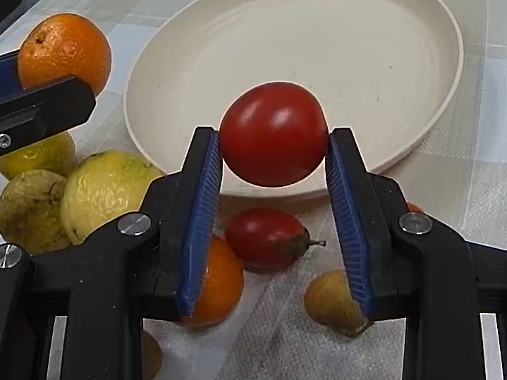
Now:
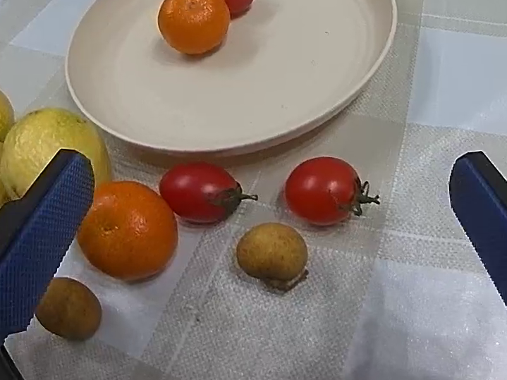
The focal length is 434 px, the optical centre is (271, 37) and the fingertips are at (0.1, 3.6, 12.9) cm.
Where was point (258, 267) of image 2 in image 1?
[326, 313]
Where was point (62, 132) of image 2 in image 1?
[127, 176]
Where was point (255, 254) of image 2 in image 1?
[324, 301]
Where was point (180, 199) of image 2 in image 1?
[246, 245]
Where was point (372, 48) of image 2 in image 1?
[439, 83]
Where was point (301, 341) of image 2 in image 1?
out of view
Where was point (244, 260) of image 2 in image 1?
[311, 306]
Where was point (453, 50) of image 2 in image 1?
out of view
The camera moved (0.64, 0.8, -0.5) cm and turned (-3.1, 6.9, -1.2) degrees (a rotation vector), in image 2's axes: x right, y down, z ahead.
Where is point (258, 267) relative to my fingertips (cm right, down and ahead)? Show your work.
Match in image 1: (326, 313)
Lens distortion: too large to triangulate
Depth ≈ 13.9 cm
Right of the camera ≈ -0.5 cm
Down from the camera ≈ 8.2 cm
Offset = (right, down, depth) - fingertips = (-0.5, 8.2, 13.9) - (0.1, 3.6, 12.9) = (-0.6, 4.6, 1.0) cm
Would closing now pinch that exact spot? no
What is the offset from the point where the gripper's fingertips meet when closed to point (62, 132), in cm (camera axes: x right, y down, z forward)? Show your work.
Match in image 1: (127, 176)
Lens distortion: too large to triangulate
Depth ≈ 16.2 cm
Right of the camera ≈ -8.7 cm
Down from the camera ≈ 3.9 cm
Offset = (right, down, depth) - fingertips = (-8.7, 3.9, 16.2) - (0.1, 3.6, 12.9) = (-8.8, 0.3, 3.3) cm
Would closing now pinch that exact spot? no
